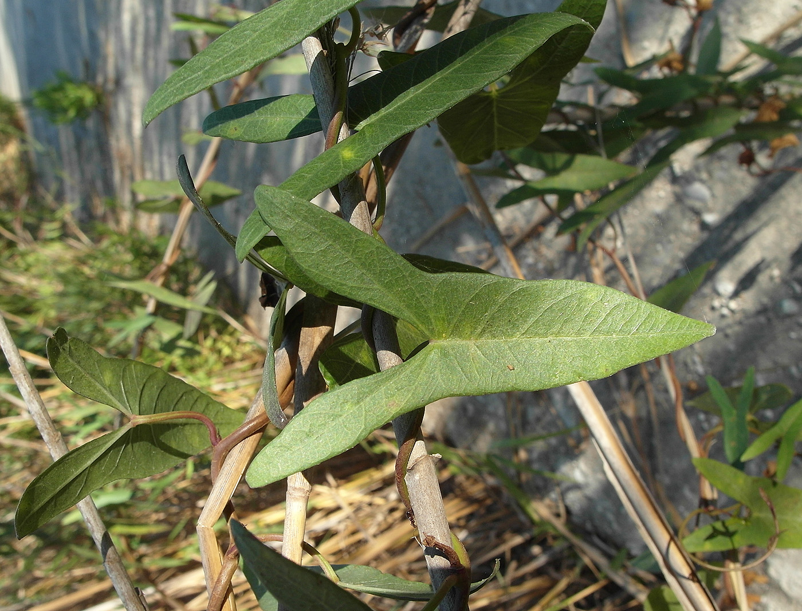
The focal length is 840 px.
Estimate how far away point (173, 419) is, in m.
0.230
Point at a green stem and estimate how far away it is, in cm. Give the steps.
Position in the image: (379, 192)
Edges: (378, 154), (380, 228)
Apparent size = sqrt((380 - 378)^2 + (228 - 154)^2) = 74 px
True size: about 1.8 cm
Distance = focal length * true size / apparent size = 840 * 1.8 / 74 = 20.4 cm
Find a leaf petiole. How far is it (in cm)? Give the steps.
Position in the image: (179, 417)
Edges: (132, 416), (216, 428)
Apparent size = sqrt((216 - 132)^2 + (428 - 416)^2) = 85 px
True size: about 2.3 cm
Distance = focal length * true size / apparent size = 840 * 2.3 / 85 = 22.7 cm
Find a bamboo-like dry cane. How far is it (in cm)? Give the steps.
Position in the image: (386, 332)
Edges: (310, 36), (447, 605)
Apparent size = sqrt((447 - 310)^2 + (605 - 36)^2) = 585 px
True size: about 13.2 cm
Distance = focal length * true size / apparent size = 840 * 13.2 / 585 = 19.0 cm
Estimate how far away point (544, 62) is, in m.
0.231
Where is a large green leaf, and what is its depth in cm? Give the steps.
Position in the image: (455, 330)
Edges: (314, 279), (712, 330)
Apparent size = sqrt((712 - 314)^2 + (330 - 279)^2) = 401 px
True size: about 8.2 cm
Distance = focal length * true size / apparent size = 840 * 8.2 / 401 = 17.2 cm
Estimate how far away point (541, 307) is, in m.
0.174
